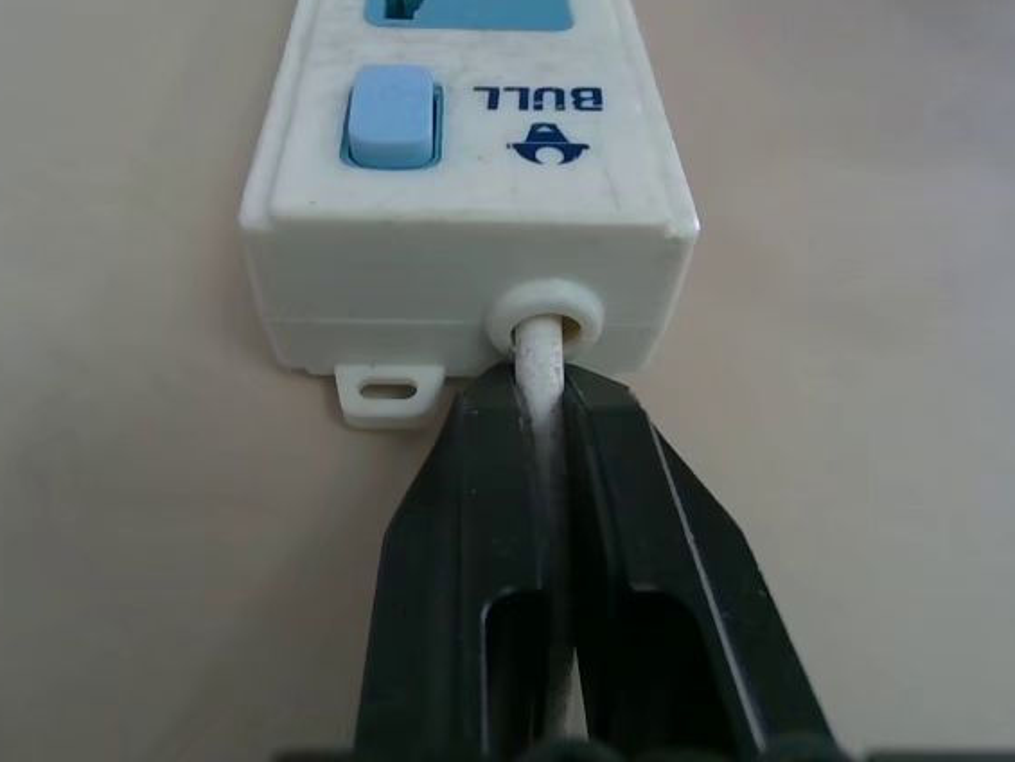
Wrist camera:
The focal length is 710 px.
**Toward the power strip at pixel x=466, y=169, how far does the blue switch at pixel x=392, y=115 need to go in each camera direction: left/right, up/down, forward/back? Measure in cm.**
Right: 1.0 centimeters; down: 0.8 centimeters; back: 0.1 centimeters

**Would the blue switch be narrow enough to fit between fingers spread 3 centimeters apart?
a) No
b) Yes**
b) Yes

